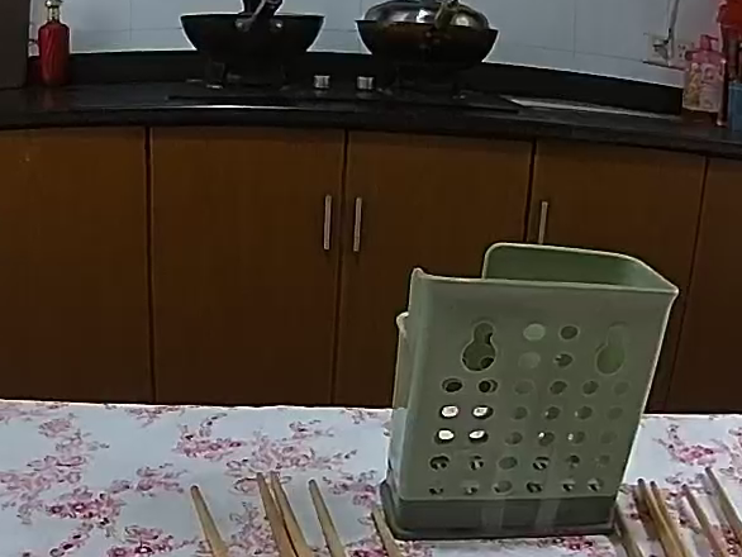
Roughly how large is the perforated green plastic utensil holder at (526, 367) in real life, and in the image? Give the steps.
Physical size ~ 15.6 cm
Opposite edges: (514, 536), (544, 246)
Apparent size = sqrt((544 - 514)**2 + (536 - 246)**2) = 292 px
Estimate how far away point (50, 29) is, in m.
1.80
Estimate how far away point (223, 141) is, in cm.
145.3
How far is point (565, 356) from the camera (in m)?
0.36
